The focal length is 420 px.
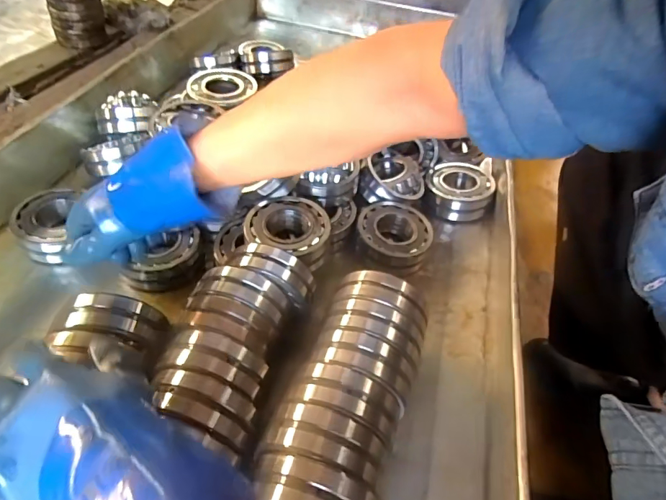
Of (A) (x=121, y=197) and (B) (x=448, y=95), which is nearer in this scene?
(B) (x=448, y=95)

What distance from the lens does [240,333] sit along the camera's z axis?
41.8cm

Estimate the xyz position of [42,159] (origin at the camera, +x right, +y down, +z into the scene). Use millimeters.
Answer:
(-500, -155, 710)

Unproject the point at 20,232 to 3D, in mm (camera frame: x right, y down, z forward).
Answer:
(-426, -24, 561)

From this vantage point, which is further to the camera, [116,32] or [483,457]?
[116,32]

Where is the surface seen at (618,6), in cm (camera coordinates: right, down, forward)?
(13.9, -11.8, 20.7)

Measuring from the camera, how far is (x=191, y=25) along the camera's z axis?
963 millimetres

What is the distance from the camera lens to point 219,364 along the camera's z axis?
0.387 m

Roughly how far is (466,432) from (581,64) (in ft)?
1.307

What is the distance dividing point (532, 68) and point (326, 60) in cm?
15.8

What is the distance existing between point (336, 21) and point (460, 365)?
112.0 centimetres

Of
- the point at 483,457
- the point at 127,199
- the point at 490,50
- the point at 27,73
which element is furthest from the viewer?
the point at 27,73

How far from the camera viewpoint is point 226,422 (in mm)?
366

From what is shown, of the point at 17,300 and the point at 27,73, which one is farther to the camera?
the point at 27,73

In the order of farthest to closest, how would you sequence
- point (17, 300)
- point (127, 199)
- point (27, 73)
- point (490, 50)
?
point (27, 73) > point (17, 300) > point (127, 199) > point (490, 50)

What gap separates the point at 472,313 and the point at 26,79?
1087 millimetres

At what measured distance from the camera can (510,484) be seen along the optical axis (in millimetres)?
450

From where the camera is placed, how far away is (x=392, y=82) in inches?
12.20

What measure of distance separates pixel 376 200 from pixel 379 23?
826 mm

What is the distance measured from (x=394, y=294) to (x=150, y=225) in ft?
0.858

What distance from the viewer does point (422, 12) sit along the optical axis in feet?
3.999

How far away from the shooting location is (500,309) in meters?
0.590

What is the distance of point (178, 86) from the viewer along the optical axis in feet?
3.231
